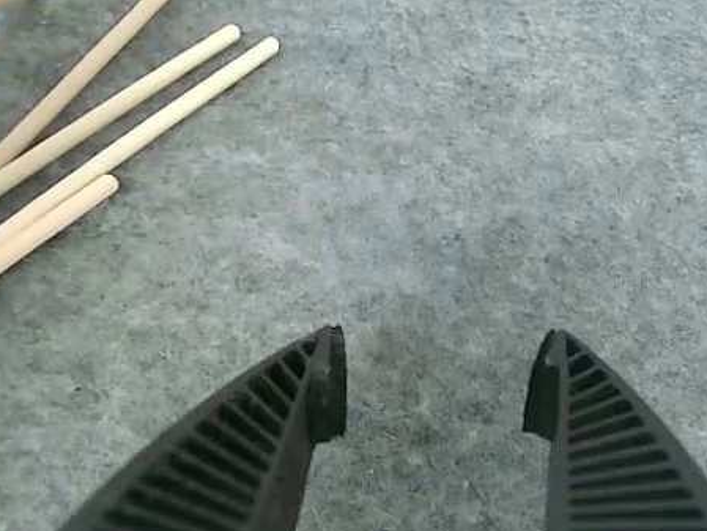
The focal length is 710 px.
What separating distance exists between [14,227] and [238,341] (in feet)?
0.20

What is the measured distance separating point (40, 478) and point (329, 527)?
6.3cm

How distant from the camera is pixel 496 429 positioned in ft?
0.56

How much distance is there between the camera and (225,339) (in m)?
0.17

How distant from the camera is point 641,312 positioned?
0.19m

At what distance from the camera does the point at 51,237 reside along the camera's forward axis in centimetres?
17.9

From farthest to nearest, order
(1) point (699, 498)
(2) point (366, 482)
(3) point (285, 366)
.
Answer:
(2) point (366, 482)
(3) point (285, 366)
(1) point (699, 498)

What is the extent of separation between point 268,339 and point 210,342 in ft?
0.04

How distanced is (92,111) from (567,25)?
14.8 centimetres

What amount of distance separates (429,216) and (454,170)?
1.7 centimetres

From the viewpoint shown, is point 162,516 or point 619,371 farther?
point 619,371

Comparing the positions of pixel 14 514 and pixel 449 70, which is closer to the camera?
pixel 14 514

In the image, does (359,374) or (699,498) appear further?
(359,374)

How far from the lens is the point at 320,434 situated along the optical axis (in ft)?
0.41

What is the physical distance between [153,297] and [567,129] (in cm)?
12.6

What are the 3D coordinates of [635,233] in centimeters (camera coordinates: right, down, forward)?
(7.8, -0.9, 19.7)

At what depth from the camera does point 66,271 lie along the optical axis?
177 millimetres

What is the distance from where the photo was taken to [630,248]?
19.5cm

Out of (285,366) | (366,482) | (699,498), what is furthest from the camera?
(366,482)

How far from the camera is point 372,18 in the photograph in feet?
0.72

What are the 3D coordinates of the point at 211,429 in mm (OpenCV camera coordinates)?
(-20, 23, 104)

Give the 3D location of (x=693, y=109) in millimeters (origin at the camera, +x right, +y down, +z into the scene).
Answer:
(106, -48, 217)

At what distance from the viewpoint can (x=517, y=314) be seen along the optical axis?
184mm
